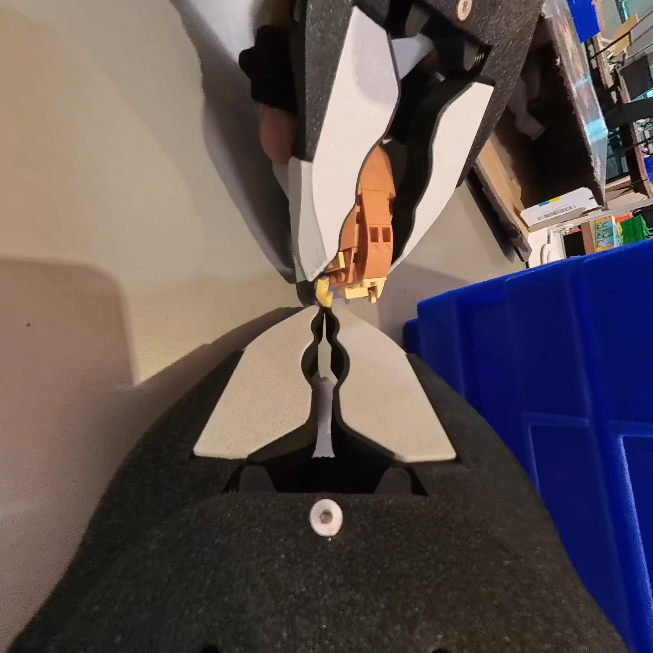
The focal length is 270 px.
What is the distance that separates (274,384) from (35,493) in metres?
0.085

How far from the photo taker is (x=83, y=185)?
0.105 m

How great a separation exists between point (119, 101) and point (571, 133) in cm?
52.9

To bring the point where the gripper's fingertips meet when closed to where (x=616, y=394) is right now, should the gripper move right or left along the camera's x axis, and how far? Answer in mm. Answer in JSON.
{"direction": "right", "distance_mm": 106}

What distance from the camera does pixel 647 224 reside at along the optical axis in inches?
152.61

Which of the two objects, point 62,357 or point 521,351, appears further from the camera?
point 521,351

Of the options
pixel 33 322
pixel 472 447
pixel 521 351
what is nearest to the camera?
pixel 472 447

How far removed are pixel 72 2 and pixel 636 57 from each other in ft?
19.065

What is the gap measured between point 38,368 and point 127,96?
11.7 cm

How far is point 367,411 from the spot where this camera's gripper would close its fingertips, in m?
0.077

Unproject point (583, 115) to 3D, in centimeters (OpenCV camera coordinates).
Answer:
(30.6, -25.1, 32.6)

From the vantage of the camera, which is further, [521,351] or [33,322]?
[521,351]

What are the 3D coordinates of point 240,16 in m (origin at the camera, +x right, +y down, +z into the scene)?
(-0.050, -0.180, 0.159)

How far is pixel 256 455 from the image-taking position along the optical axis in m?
0.064

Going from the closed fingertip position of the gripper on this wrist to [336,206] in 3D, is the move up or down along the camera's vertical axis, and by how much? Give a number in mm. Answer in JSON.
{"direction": "up", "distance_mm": 40}

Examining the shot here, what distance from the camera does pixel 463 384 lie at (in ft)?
0.481

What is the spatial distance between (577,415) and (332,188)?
13.0 cm

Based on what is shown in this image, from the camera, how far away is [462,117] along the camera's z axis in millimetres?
116

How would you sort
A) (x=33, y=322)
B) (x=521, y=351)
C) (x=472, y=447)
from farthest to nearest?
(x=521, y=351) > (x=33, y=322) > (x=472, y=447)

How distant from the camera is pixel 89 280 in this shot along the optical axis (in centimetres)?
10.3

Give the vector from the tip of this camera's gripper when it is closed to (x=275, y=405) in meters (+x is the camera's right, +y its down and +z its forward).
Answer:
(-0.014, 0.030, -0.068)

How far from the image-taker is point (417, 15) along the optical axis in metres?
0.085

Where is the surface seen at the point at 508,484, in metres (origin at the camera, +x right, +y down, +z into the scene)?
(0.040, 0.034, 0.060)

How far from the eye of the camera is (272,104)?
10.4 centimetres

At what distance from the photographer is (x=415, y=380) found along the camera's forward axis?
8.6cm

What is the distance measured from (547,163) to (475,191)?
0.700 ft
